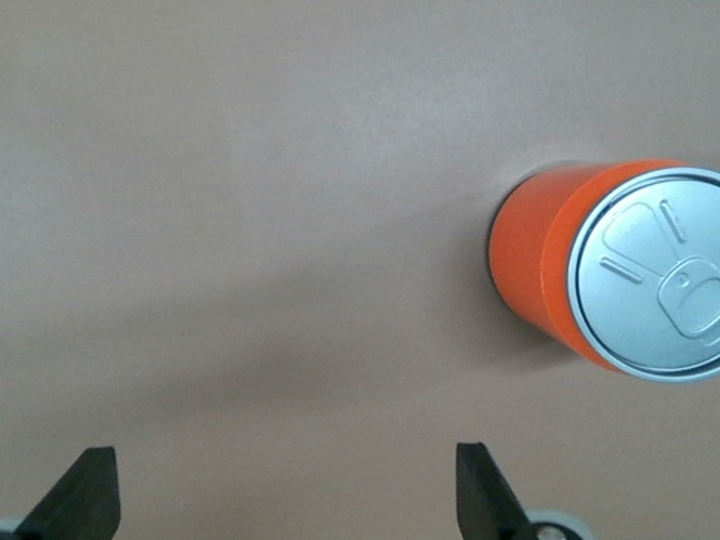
The surface at <229, 422> sits 66.2 centimetres from the camera.
Along the camera's viewing axis, the surface at <495, 422> is 67.4 centimetres out.
The camera sees the surface at <138, 454> at a depth of 66.3 centimetres.
In this image, the depth of the surface at <31, 300> is roughly 63.1 centimetres.
From where the picture was taken, the surface at <235, 46> is about 59.9 centimetres away.
Measured from the camera, the surface at <444, 365> sits behind the surface at <665, 306> by 21.2 centimetres.
